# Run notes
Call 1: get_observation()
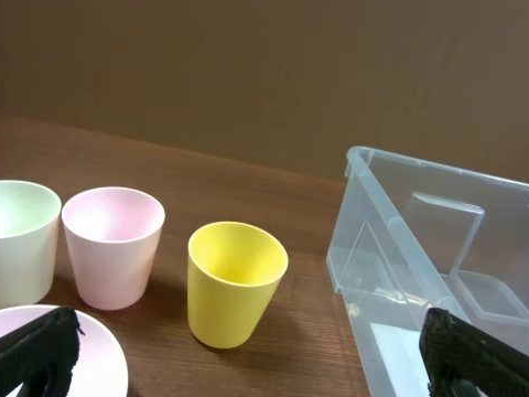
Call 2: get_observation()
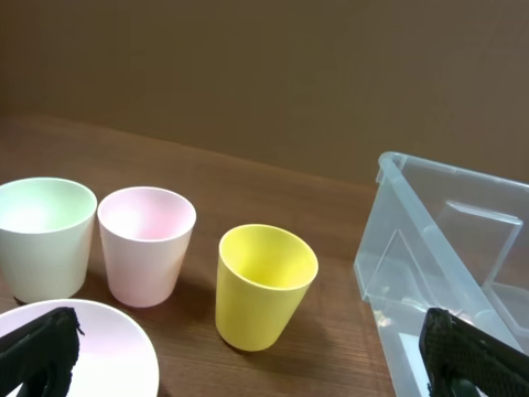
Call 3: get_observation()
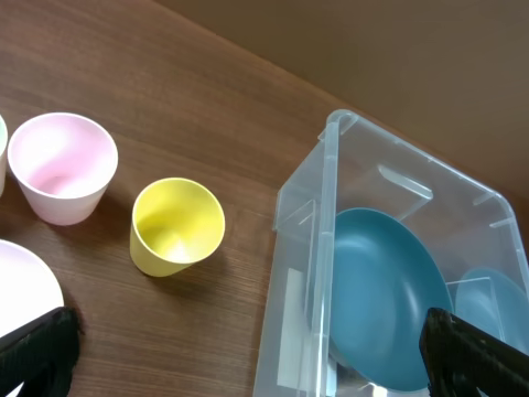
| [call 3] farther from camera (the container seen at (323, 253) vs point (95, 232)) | point (95, 232) |
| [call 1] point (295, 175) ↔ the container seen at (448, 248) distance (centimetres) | 27.2 |
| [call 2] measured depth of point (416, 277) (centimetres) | 27.7 |
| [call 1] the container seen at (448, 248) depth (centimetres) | 44.3 |
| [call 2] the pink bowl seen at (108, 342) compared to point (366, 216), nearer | pink bowl seen at (108, 342) |
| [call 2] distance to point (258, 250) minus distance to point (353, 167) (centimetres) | -31.6 |
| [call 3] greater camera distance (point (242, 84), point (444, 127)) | point (444, 127) |
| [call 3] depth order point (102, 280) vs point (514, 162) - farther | point (514, 162) |
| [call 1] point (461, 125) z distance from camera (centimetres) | 61.0 |
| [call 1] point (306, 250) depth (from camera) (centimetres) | 44.1 |
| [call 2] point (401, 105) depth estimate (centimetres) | 57.4 |
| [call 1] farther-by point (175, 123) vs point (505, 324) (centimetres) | 18.6 |
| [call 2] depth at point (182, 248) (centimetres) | 27.9 |
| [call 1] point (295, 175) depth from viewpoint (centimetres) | 62.9 |
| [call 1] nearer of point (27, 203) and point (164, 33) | point (27, 203) |
